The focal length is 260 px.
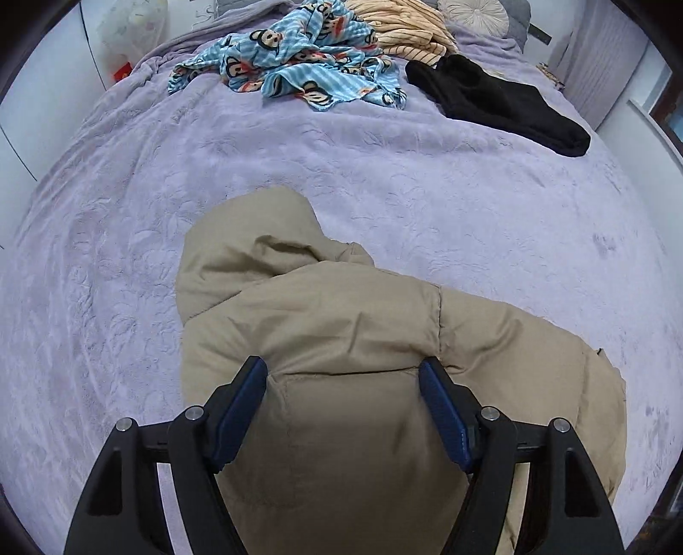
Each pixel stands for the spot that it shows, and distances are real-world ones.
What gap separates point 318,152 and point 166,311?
23.1cm

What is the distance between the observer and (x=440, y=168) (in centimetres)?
29.0

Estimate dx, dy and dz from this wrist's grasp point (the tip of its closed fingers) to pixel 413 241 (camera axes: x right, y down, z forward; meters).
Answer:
(0.068, -0.084, 0.114)

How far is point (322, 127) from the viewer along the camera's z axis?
0.909 feet

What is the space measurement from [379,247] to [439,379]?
167 millimetres

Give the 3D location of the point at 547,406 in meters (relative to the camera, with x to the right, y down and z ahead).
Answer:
(0.106, 0.059, 0.096)

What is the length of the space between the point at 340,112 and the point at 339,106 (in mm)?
21

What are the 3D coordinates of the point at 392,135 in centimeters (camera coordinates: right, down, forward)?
(6.2, -19.7, 28.5)

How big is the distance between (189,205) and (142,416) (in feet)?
0.722

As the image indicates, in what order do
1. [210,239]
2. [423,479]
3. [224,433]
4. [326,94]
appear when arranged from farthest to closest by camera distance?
[326,94], [210,239], [423,479], [224,433]

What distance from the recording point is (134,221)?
9.03 inches

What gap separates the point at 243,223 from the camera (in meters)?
0.123

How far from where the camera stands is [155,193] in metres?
0.247

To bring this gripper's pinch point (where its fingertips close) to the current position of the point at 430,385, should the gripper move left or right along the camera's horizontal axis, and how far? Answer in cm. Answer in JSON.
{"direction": "right", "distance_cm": 3.3}

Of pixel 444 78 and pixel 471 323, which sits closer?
pixel 471 323

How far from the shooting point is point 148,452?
0.054 metres

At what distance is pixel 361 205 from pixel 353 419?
211mm

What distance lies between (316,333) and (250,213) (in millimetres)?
75

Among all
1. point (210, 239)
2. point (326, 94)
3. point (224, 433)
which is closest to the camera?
point (224, 433)

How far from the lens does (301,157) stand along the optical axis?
26.4 cm

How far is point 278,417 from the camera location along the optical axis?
9.0 cm

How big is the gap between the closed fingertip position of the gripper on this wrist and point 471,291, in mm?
161

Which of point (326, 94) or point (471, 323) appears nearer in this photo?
point (471, 323)

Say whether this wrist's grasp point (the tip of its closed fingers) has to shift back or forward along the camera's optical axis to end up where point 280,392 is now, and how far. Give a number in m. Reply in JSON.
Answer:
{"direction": "back", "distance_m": 0.036}

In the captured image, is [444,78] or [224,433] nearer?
[224,433]

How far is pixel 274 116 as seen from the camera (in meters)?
0.285

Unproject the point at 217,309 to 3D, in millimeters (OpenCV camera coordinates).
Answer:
(-56, 8, 107)
